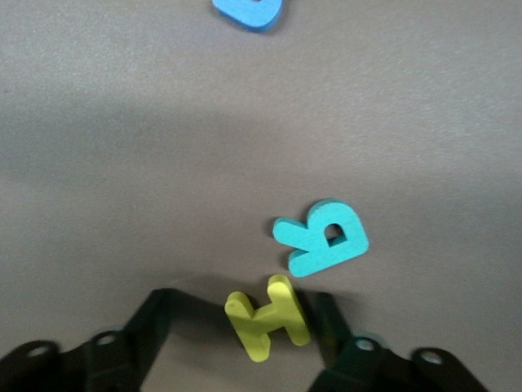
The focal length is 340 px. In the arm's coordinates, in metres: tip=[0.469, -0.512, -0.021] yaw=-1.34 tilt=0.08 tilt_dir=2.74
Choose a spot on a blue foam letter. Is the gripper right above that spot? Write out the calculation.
Blue foam letter: at (253, 15)
Spot straight below the gripper: (241, 315)
Error right in the image ≈ 0.010 m
Error up in the image ≈ 0.130 m
Image right, in the arm's axes = (cos(yaw), sin(yaw)) = (cos(-1.34), sin(-1.34)) = (0.229, -0.973)
Image up, in the arm's axes = (-sin(yaw), cos(yaw)) = (0.973, 0.229)
Move = error right * image right + error up * image up = 0.010 * (0.229, -0.973) + 0.130 * (0.973, 0.229) = (0.129, 0.020) m
Goal = tip + move = (0.469, -0.512) + (0.129, 0.020) = (0.598, -0.492) m
Length of the move = sqrt(0.129^2 + 0.020^2) = 0.131 m
Lined up (within 0.02 m)? 0.131 >= 0.02, so no
